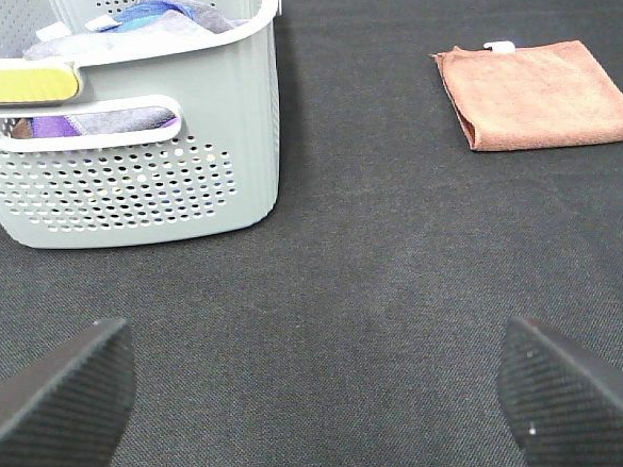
Compare the depth of the point at (149, 205) and the point at (529, 83). Which is farther? Answer: point at (529, 83)
Compare the depth of the point at (86, 184) and the point at (109, 402). Which is farther? Answer: point at (86, 184)
Compare the depth of the point at (219, 301) and the point at (479, 193). Which is farther? Answer: point at (479, 193)
the depth at the point at (96, 220)? (Unit: inches) Number only. Answer: 15.7
What is the direct line distance between the point at (96, 220) and the point at (109, 402)? (Unit: inches) Number only. Answer: 12.7
How far would I have to move to get from the point at (219, 301) to the point at (529, 83) in a straight line? (Unit: inches) Number only. Answer: 15.0
